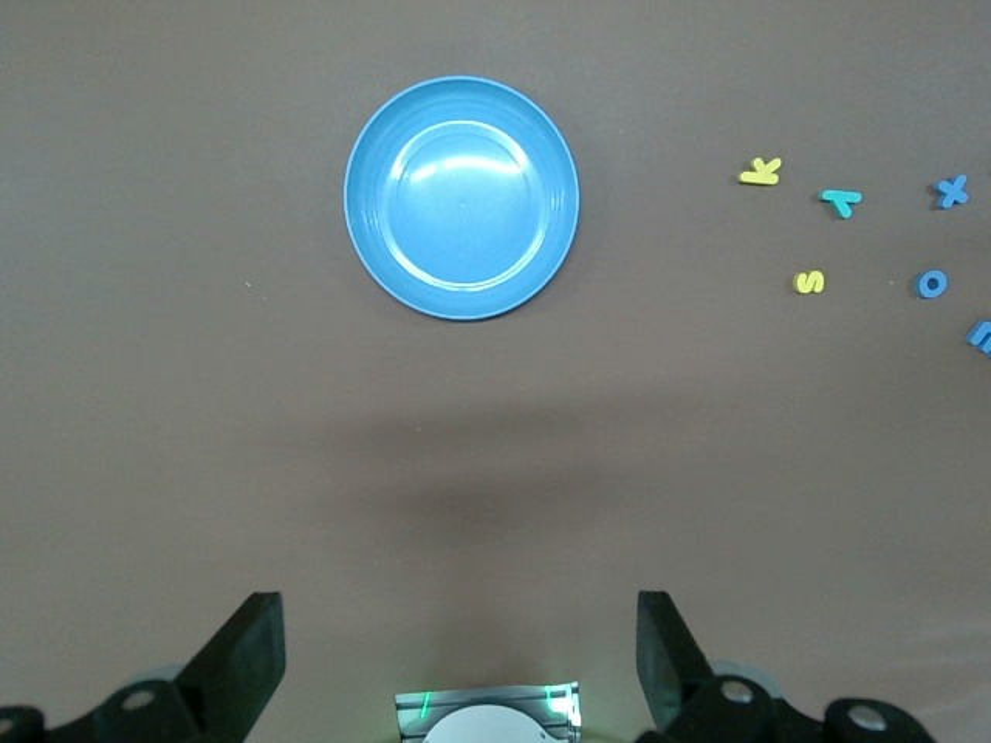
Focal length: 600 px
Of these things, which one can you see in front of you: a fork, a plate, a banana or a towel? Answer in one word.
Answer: Plate
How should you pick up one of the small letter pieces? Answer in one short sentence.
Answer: Lower the open fingers close to the surface and pinch the letter gently by its edges.
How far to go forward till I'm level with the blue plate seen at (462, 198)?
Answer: Approx. 0.370 m.
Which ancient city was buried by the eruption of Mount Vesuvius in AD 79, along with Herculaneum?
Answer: Pompeii
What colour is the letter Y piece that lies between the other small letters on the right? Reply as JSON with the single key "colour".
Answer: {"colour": "yellow"}
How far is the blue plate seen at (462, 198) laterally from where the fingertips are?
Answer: Probably 0.023 m to the left.
